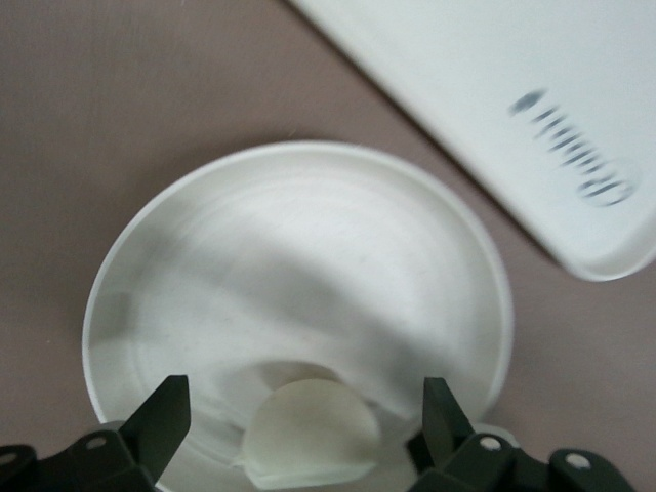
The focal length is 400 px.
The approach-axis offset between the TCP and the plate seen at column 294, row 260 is 30 mm.
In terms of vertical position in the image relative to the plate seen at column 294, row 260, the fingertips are further down.
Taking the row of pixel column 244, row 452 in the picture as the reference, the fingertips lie above it.
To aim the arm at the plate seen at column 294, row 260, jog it 7 mm to the left and 55 mm up.
